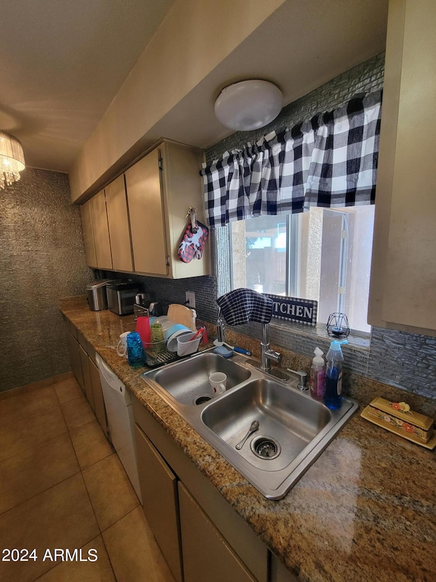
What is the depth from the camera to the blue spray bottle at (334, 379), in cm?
85.4
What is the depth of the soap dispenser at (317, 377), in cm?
90.3
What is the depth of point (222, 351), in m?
1.31
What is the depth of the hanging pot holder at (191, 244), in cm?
138.6
